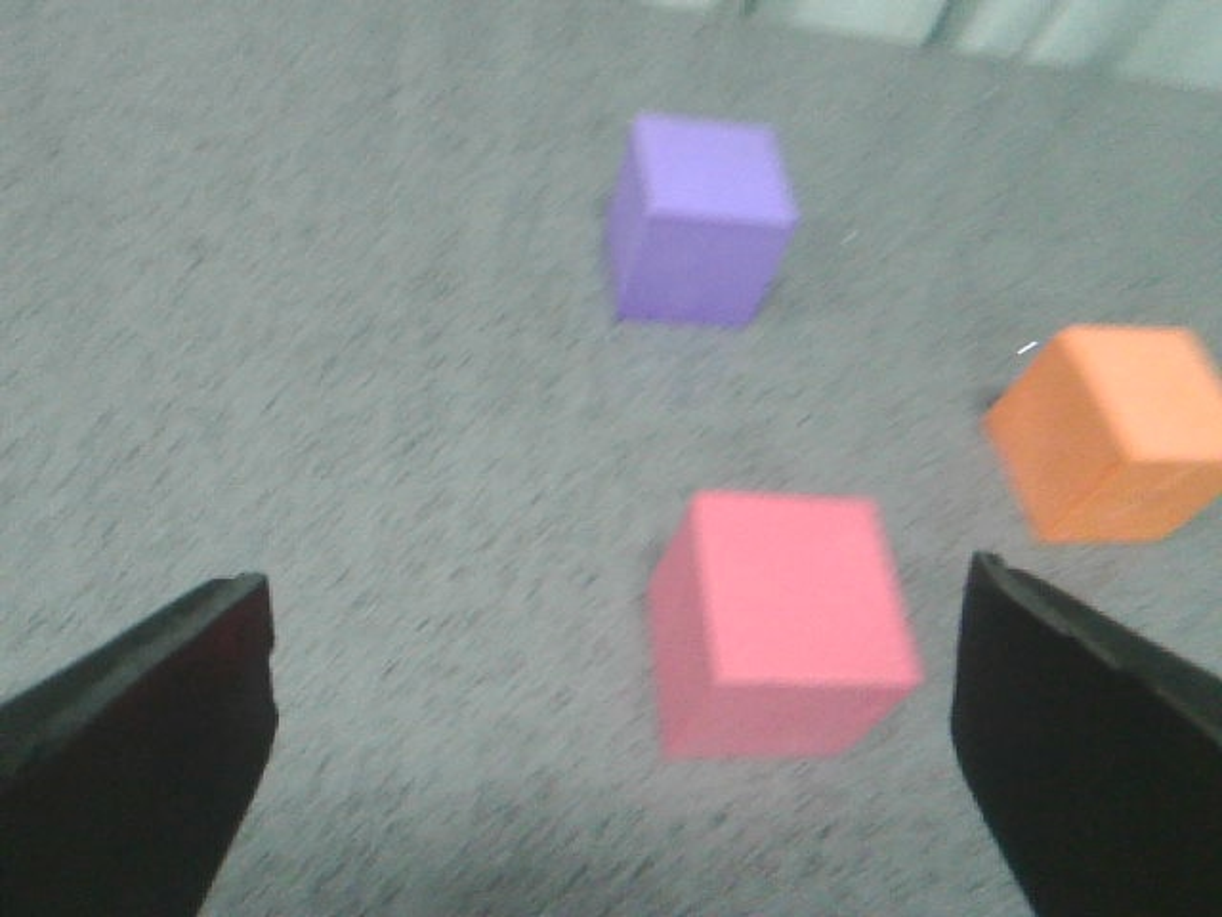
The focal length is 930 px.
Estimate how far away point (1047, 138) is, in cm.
57.5
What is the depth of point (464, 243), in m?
0.417
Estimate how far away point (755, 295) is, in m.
0.403
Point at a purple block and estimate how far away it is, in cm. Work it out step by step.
Pixel: (701, 218)
Endpoints: (692, 321), (713, 122)
Apparent size = √((713 − 692)² + (321 − 122)²) = 200 px
True size ≈ 8.5 cm
Depth = focal length × true size / apparent size = 930 × 8.5 / 200 = 39.5 cm
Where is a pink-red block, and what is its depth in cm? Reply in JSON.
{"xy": [783, 640], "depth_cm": 25.8}
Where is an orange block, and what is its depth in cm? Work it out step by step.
Pixel: (1104, 434)
Endpoints: (1103, 325), (1103, 541)
Apparent size = 541 − 325 = 216 px
True size ≈ 8.7 cm
Depth = focal length × true size / apparent size = 930 × 8.7 / 216 = 37.5 cm
